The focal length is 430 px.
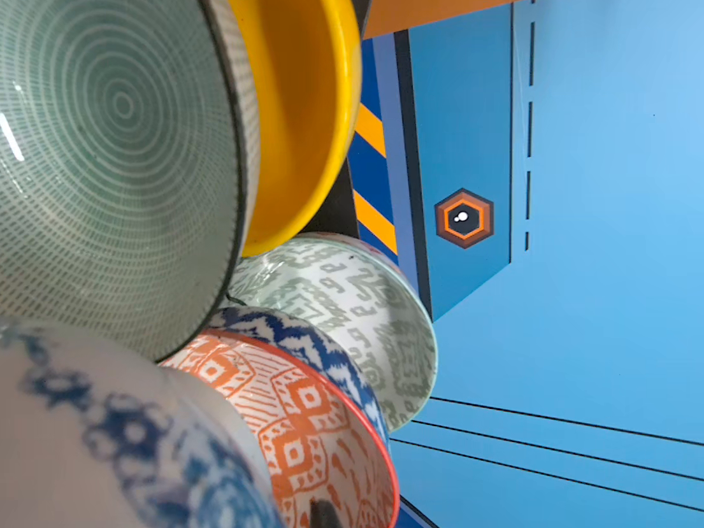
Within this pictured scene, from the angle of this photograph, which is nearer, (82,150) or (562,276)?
(82,150)

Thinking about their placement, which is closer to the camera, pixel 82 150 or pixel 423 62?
pixel 82 150

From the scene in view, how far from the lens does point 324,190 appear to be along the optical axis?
133 millimetres

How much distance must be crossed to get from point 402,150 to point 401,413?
0.652 ft

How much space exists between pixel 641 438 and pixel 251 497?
440 mm

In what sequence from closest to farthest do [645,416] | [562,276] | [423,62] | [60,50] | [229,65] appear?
[229,65] < [60,50] < [423,62] < [562,276] < [645,416]

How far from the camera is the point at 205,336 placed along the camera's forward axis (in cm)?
13.2

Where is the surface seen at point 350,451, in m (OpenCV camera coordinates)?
(-0.002, 0.076, 0.184)

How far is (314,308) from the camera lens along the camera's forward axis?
0.265 m

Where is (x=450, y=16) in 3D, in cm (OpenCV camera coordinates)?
(6.1, -15.2, 30.1)

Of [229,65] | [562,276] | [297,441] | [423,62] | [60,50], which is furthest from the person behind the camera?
[562,276]

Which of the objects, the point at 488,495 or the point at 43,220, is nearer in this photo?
the point at 43,220

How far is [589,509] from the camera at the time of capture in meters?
0.457

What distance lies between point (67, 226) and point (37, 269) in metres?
0.015

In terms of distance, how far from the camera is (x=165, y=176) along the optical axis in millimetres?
120

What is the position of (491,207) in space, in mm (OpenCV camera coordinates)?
(103, -39, 352)

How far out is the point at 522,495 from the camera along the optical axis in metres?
0.480

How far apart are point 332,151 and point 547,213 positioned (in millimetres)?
259

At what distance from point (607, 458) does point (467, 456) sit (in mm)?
125

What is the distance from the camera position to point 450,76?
319mm

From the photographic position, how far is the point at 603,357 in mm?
379

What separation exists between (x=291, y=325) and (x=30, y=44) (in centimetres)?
11.1

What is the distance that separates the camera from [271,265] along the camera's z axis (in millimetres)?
241
